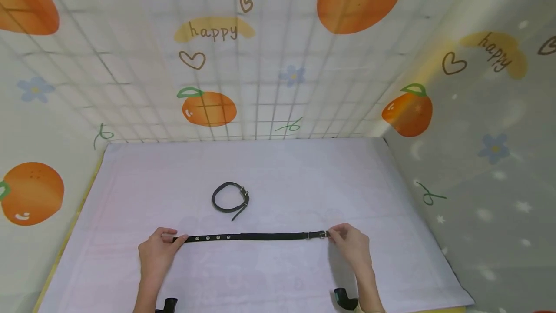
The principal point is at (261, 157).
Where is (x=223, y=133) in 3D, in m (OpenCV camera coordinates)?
(-0.135, -0.093, 0.758)

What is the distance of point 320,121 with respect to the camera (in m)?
0.728

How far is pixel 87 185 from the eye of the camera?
665 millimetres

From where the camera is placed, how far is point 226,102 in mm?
617

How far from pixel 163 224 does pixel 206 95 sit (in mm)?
413

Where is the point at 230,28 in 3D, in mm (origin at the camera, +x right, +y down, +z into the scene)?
(-62, -285, 431)

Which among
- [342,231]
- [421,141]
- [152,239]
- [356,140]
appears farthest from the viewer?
[356,140]

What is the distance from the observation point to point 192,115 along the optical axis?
65.4cm

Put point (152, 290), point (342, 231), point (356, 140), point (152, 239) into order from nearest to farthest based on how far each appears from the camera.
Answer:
point (152, 290) → point (152, 239) → point (342, 231) → point (356, 140)

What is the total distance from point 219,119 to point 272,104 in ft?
0.584

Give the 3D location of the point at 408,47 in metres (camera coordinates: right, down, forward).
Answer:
(0.336, -0.279, 0.493)

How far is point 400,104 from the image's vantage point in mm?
663

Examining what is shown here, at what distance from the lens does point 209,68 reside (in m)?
0.510

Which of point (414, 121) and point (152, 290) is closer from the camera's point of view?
point (152, 290)

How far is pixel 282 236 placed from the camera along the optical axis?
23.14 inches

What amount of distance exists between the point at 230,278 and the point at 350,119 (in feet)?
2.095

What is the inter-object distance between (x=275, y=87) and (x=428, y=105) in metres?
0.426

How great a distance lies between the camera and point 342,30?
0.445 metres

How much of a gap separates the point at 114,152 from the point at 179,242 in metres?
0.448

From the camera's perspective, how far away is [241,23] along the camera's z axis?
1.394 feet

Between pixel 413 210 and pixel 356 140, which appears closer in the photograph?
pixel 413 210

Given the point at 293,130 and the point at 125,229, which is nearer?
the point at 125,229

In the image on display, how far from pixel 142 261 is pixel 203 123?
1.454 feet
